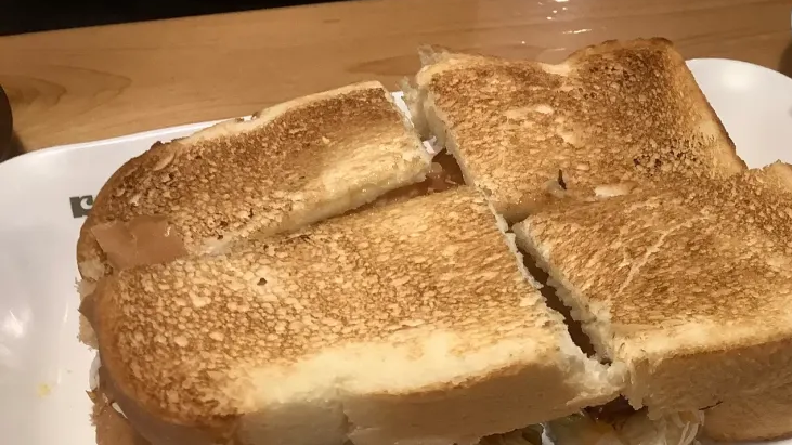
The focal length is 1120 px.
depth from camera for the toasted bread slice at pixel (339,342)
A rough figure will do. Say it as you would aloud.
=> two hundred twenty-six millimetres
